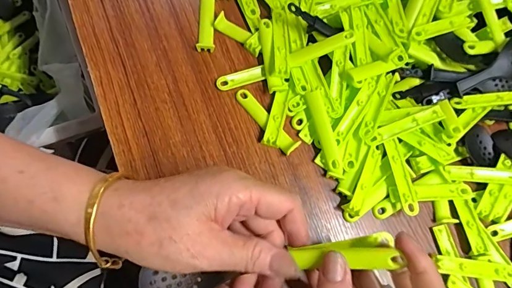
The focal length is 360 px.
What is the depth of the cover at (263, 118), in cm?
33.4
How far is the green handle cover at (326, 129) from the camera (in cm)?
33.0
